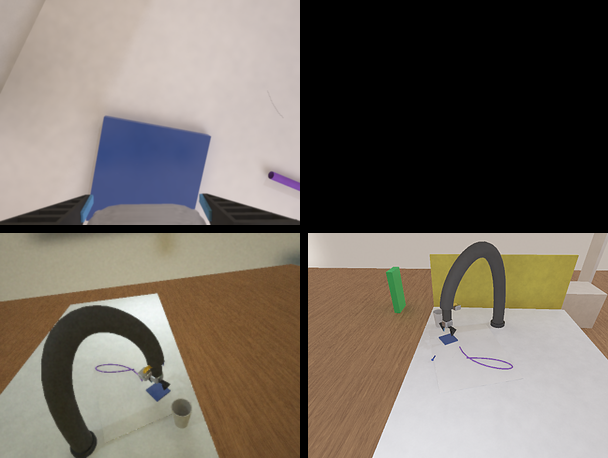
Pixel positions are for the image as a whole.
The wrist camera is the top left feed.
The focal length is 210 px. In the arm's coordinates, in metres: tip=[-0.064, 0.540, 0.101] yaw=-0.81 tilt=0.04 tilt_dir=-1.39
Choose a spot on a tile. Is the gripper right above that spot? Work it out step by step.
Tile: at (147, 165)
Spot straight below the gripper: (145, 178)
Gap right in the picture ≈ 0.002 m
Gap up in the picture ≈ 0.011 m
Picture right, in the arm's axes = (cos(yaw), sin(yaw)) = (cos(-0.81), sin(-0.81)) = (0.689, -0.724)
Picture up, in the arm's axes = (-sin(yaw), cos(yaw)) = (0.724, 0.689)
Move = gap right × picture right + gap up × picture up = 0.002 × (0.689, -0.724) + 0.011 × (0.724, 0.689) = (0.009, 0.006) m
Target = tip + move = (-0.064, 0.540) + (0.009, 0.006) = (-0.055, 0.546) m
Distance to move = √(0.009² + 0.006²) = 0.011 m
Lined up (within 0.02 m)? 0.011 < 0.02, so yes
